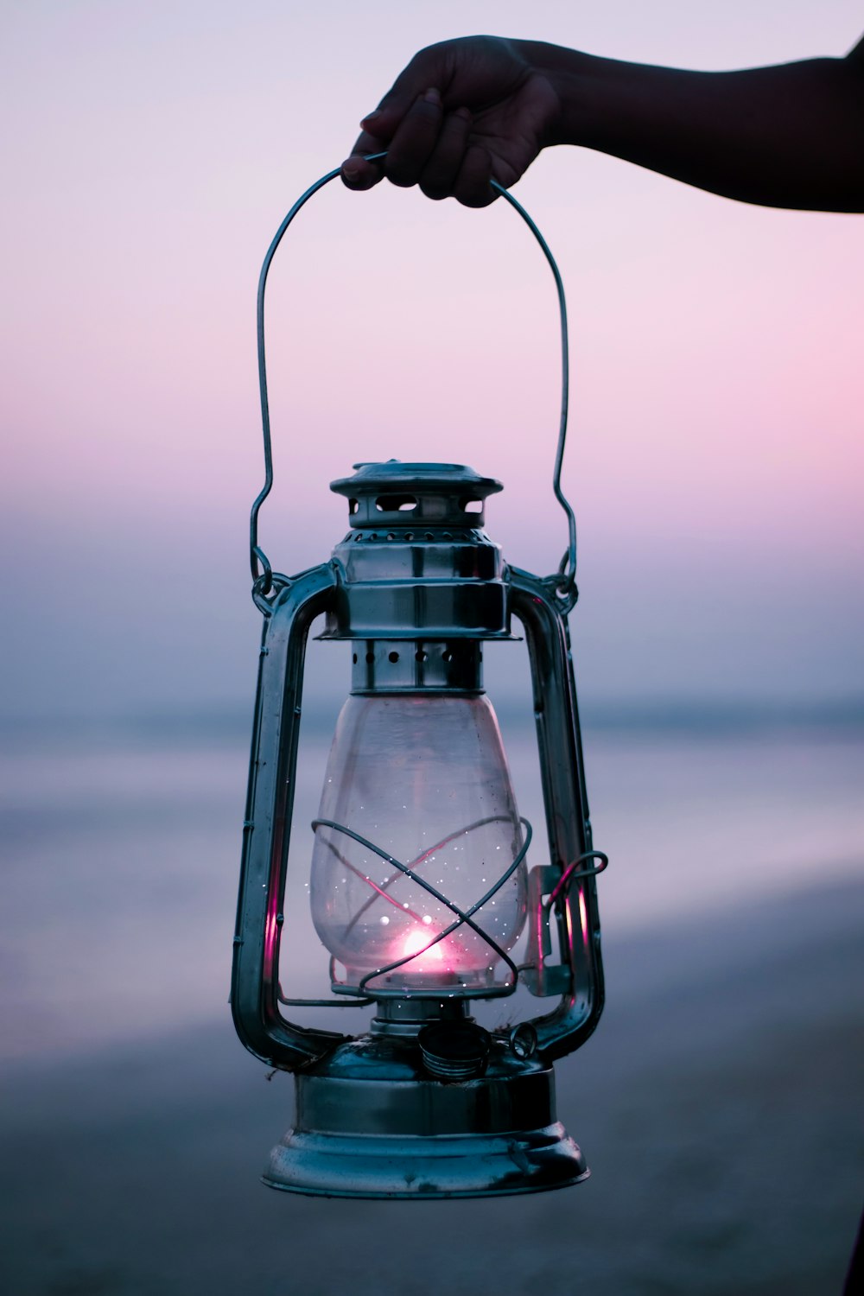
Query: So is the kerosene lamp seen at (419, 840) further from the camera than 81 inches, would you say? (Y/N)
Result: N
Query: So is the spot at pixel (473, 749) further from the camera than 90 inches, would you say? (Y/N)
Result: N
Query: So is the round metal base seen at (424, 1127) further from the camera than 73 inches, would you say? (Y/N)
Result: N
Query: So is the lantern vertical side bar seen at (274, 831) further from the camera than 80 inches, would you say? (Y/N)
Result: N
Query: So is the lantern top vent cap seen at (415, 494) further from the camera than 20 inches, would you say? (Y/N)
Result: Y
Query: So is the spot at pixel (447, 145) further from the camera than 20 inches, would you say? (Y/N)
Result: Y
